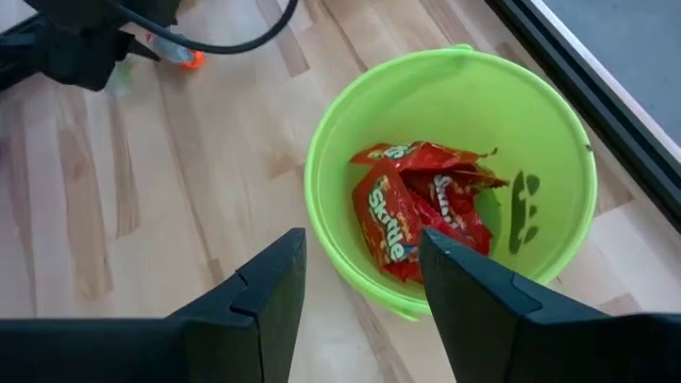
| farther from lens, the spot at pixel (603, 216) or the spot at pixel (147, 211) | the spot at pixel (147, 211) |
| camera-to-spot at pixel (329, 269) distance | 0.292 m |
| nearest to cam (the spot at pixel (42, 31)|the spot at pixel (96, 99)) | the spot at pixel (42, 31) |
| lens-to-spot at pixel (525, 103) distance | 0.198 m |
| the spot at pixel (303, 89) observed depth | 0.354 m |
